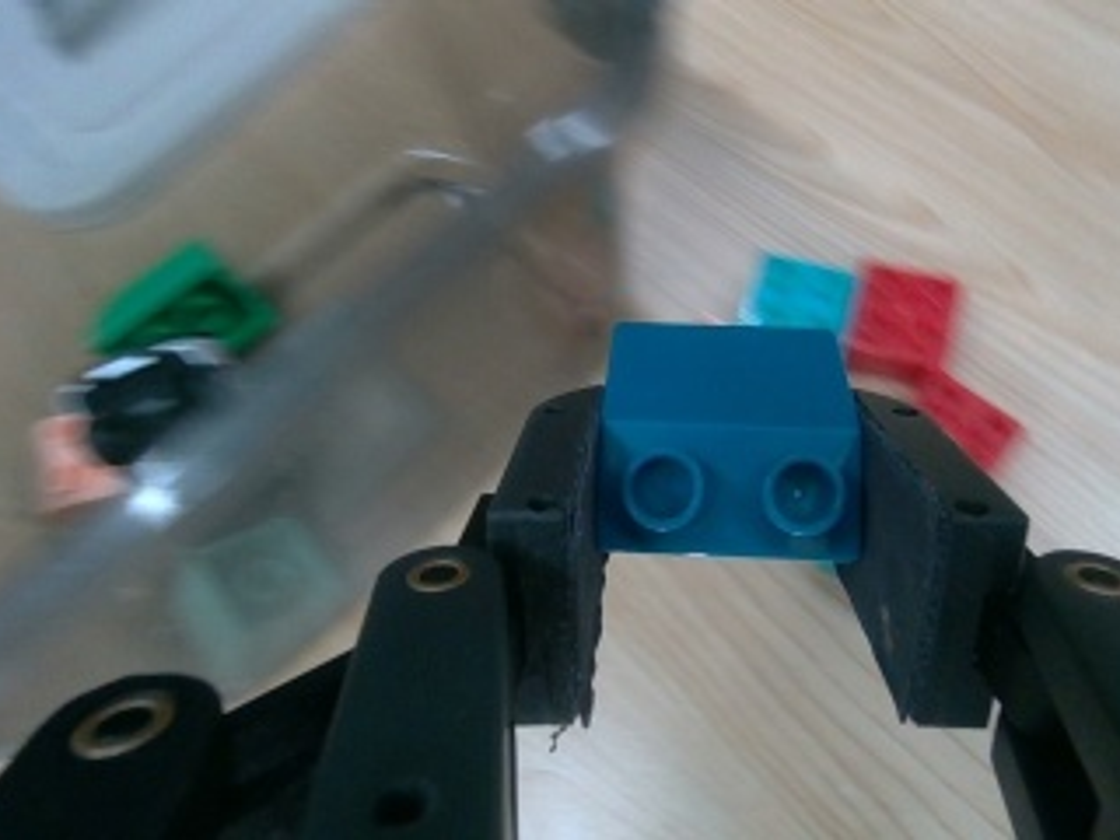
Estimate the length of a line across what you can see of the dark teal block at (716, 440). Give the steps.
True span ≈ 3.2 cm
Opposite edges: (604, 437), (859, 445)
Span in pixels = sqrt((859 - 604)^2 + (445 - 437)^2) = 255 px
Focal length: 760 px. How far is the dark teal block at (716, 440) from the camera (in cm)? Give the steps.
Depth = focal length * true span / span in pixels = 760 * 3.2 / 255 = 9.5 cm
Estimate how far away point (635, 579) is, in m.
0.237
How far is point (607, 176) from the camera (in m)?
0.288
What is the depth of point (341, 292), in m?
0.281
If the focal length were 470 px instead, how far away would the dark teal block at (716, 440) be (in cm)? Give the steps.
Depth = focal length * true span / span in pixels = 470 * 3.2 / 255 = 5.9 cm
